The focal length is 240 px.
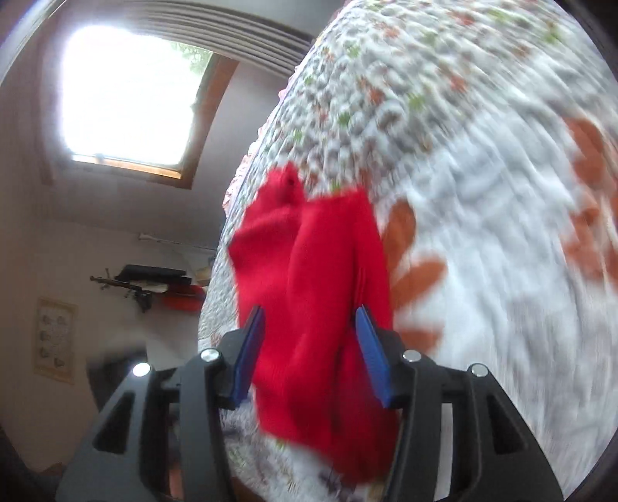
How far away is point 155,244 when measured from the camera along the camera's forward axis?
256.8cm

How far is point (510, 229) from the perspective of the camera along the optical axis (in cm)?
9.3

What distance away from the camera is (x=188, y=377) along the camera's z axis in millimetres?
66

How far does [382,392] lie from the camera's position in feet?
0.237

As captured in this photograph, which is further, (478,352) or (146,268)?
(146,268)

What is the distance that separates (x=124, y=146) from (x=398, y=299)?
8.588ft

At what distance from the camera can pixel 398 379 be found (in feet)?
0.232

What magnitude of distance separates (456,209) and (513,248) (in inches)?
1.67

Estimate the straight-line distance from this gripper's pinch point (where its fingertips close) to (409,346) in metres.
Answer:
0.071

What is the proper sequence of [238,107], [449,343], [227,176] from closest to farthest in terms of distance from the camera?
1. [449,343]
2. [238,107]
3. [227,176]

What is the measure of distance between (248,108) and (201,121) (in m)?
0.413

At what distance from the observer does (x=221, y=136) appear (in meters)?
1.722

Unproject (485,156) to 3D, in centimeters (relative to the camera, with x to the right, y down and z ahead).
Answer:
(9.4, -5.2, 9.4)

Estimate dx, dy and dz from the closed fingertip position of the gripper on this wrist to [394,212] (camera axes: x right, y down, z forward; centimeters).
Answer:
(6.0, -6.6, 3.5)

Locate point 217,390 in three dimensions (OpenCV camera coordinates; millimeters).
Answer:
(-32, 47, 67)

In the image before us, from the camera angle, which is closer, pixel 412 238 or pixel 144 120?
pixel 412 238

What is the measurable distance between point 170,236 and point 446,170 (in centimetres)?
324.9

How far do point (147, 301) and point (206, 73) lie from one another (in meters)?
2.285

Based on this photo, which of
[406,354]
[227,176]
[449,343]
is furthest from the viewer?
[227,176]

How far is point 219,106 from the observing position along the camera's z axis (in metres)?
1.459

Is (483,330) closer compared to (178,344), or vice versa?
(483,330)

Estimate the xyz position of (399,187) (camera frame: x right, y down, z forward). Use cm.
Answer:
(6.3, -4.7, 15.5)

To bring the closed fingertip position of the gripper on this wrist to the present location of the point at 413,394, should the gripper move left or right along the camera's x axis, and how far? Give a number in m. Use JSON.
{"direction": "right", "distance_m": 0.032}

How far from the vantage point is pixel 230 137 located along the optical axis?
5.741ft

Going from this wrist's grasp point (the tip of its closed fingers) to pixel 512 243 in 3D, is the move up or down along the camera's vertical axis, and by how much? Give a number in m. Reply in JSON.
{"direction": "up", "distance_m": 0.042}

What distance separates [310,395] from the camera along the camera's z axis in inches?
4.86

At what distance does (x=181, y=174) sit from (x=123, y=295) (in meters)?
1.567
